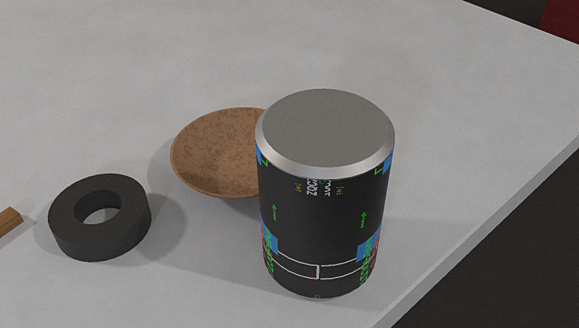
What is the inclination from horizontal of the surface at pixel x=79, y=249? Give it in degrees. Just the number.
90
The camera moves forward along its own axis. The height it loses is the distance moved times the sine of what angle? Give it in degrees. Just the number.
43
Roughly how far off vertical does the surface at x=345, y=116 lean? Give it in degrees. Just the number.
90
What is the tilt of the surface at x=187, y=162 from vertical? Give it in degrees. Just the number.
42
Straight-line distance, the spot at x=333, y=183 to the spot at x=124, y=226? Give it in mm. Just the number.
162
